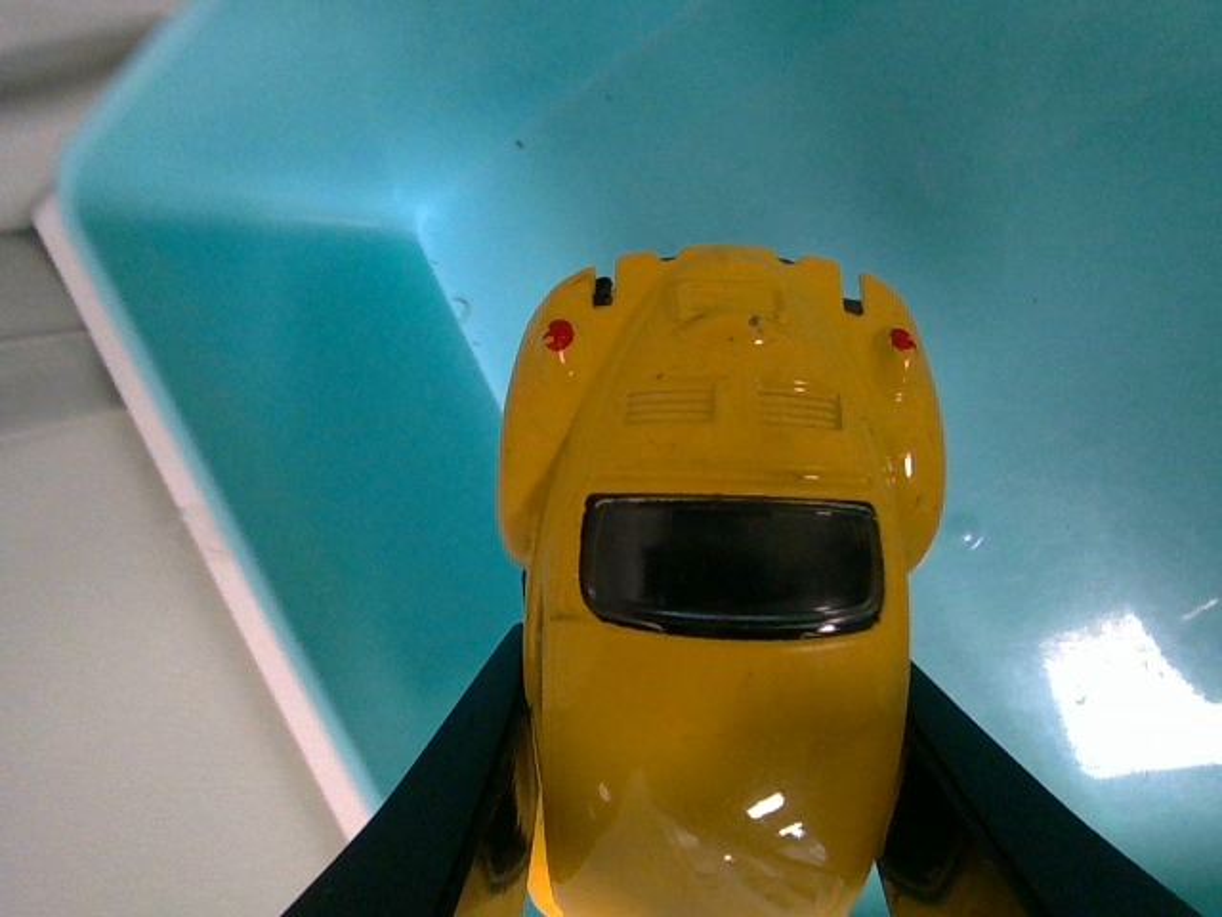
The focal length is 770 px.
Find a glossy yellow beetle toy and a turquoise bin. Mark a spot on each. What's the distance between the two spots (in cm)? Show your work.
Glossy yellow beetle toy: at (722, 467), depth ≈ 6.8 cm
Turquoise bin: at (329, 199), depth ≈ 21.4 cm
Difference in the image plane ≈ 11.7 cm
Depth difference = 21.4 - 6.8 = 14.6 cm
Total distance = √(difference in the image plane² + depth difference²) = √(11.7² + 14.6²) = 18.7 cm
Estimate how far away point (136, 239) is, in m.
0.166
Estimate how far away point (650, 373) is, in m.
0.072
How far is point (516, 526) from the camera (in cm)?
7.8
